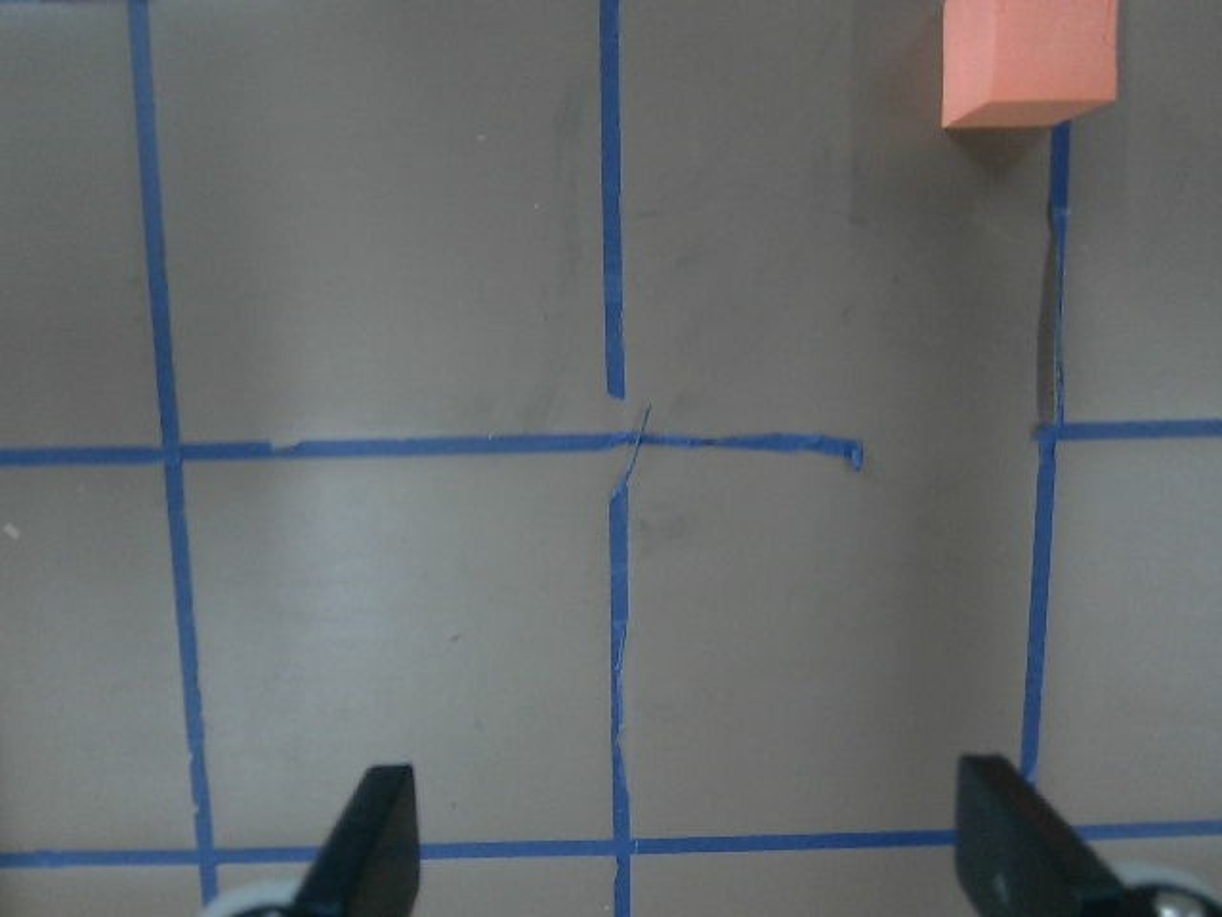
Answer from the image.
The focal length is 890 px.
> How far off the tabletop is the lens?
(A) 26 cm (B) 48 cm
B
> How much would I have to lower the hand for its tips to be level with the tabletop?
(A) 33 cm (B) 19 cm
A
